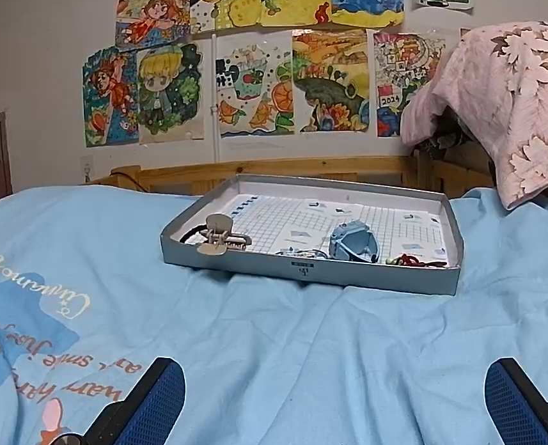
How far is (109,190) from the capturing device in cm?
59.7

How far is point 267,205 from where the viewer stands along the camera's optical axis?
2.008 ft

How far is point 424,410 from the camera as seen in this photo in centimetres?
19.6

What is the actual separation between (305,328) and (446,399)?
15.5 cm

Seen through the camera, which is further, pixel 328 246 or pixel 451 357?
pixel 328 246

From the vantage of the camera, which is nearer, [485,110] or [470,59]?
[485,110]

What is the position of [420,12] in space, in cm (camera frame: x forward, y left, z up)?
(117.6, -48.3, 75.4)

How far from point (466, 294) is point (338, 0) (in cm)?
120.5

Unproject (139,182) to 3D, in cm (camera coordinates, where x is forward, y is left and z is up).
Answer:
(137.1, 49.0, 14.9)

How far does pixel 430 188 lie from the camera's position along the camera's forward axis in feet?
3.993

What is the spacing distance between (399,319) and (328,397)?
113mm

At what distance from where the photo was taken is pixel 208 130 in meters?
1.362

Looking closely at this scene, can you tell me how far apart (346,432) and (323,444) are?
1.6 cm

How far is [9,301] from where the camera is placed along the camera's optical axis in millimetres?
352

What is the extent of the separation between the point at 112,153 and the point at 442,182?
1190 millimetres

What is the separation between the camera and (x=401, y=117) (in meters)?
1.277

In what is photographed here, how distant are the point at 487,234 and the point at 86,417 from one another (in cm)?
47.8

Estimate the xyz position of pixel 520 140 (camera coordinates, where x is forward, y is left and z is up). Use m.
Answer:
(0.492, -0.358, 0.130)

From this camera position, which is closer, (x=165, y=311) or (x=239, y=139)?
(x=165, y=311)

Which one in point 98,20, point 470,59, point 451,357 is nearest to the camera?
point 451,357

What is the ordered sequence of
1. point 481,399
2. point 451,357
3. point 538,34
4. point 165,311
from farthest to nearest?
1. point 538,34
2. point 165,311
3. point 451,357
4. point 481,399

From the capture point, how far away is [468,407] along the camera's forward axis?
0.634 ft

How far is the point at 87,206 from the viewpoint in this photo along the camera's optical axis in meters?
0.545
